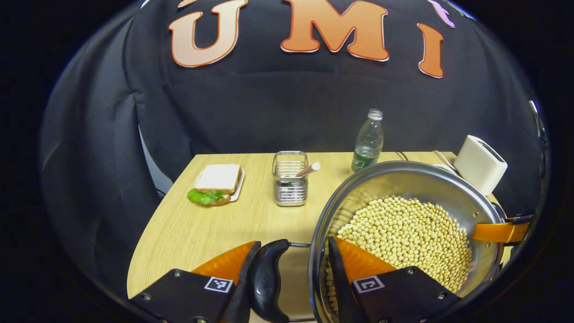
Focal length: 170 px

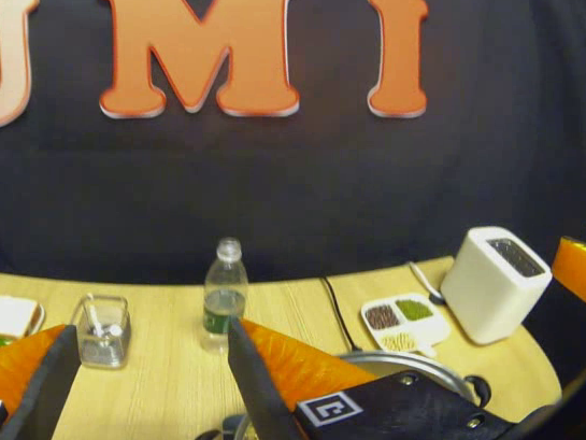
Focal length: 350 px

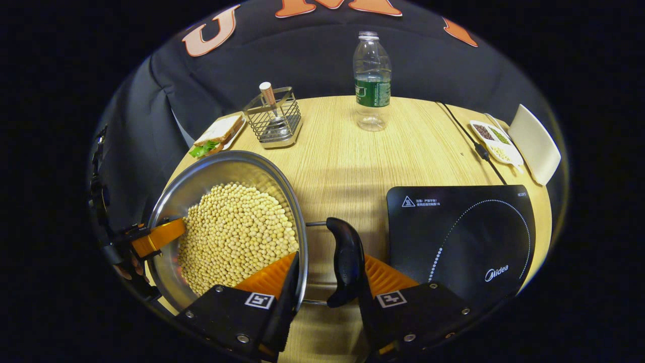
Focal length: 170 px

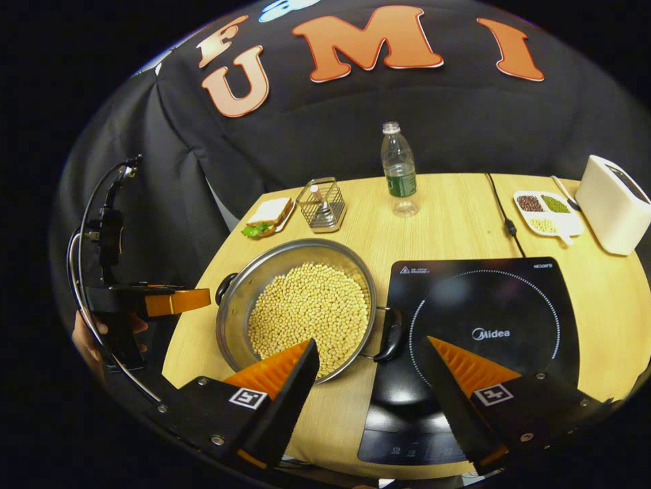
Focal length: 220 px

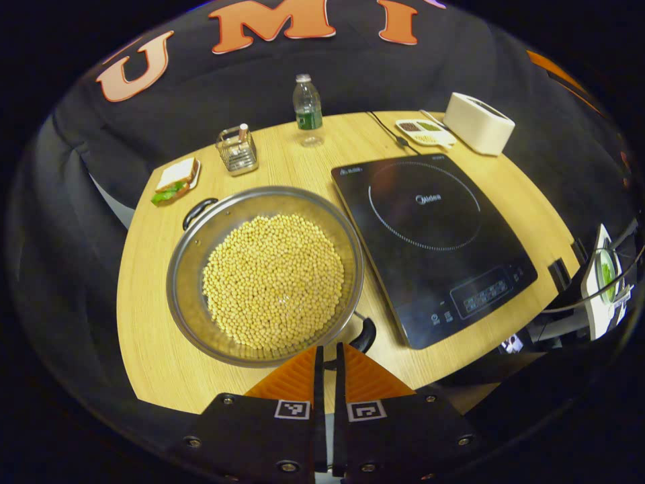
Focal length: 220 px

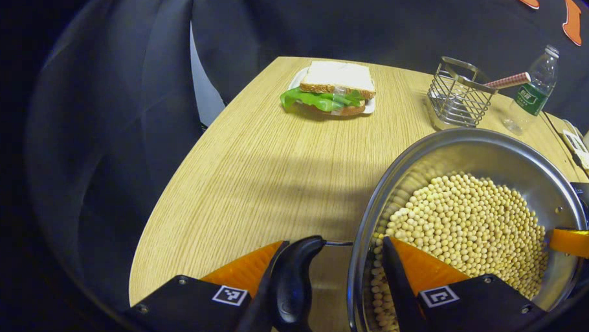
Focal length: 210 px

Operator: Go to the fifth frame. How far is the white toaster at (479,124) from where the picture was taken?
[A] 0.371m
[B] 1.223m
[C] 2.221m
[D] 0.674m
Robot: [A] 0.371m
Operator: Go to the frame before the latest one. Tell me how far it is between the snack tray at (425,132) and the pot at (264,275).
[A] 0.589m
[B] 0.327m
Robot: [A] 0.589m
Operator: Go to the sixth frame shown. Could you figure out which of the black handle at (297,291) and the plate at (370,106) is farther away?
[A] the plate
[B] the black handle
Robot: [A] the plate
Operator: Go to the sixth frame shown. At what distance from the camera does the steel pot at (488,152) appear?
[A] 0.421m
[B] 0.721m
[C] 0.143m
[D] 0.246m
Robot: [C] 0.143m
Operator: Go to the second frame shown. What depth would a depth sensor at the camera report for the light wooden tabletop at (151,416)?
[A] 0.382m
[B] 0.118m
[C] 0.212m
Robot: [A] 0.382m
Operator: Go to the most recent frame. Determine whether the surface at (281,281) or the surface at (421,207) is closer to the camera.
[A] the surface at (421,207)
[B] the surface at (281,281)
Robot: [B] the surface at (281,281)
